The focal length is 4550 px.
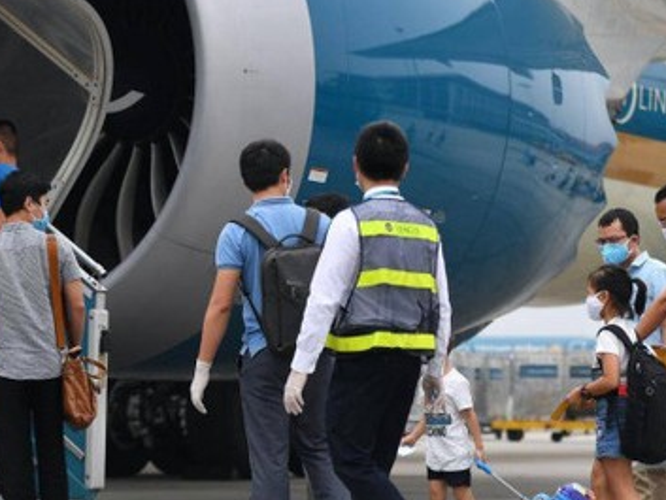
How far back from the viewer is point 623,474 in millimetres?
18070

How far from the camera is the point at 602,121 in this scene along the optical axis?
2813 centimetres

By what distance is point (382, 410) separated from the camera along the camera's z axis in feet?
50.9

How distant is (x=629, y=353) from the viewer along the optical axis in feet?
59.7

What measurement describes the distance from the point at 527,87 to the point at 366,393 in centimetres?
1032

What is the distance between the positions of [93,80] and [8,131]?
5.34 feet

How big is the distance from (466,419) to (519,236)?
6.77 meters

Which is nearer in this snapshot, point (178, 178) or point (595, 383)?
point (595, 383)

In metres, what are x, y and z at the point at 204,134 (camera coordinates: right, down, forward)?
(-0.62, -0.56, 22.03)

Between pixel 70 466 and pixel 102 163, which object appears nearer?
pixel 70 466

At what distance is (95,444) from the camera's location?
19.8 metres

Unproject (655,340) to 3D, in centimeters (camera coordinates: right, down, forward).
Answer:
(147, 41, 2072)

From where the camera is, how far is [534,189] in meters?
26.0

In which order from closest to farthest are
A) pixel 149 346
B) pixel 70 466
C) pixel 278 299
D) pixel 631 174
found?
pixel 278 299 < pixel 70 466 < pixel 149 346 < pixel 631 174

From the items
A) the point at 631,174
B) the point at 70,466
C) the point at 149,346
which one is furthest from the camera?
the point at 631,174

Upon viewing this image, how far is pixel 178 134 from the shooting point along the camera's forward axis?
962 inches

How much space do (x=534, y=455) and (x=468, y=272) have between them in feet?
90.5

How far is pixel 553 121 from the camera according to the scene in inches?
1030

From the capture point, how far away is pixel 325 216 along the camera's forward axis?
60.5ft

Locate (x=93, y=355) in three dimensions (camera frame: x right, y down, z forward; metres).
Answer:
(-1.05, 0.47, 20.05)

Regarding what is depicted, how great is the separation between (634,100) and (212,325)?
24.6 metres

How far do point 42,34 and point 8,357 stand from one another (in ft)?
15.1

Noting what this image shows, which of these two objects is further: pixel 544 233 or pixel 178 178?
pixel 544 233
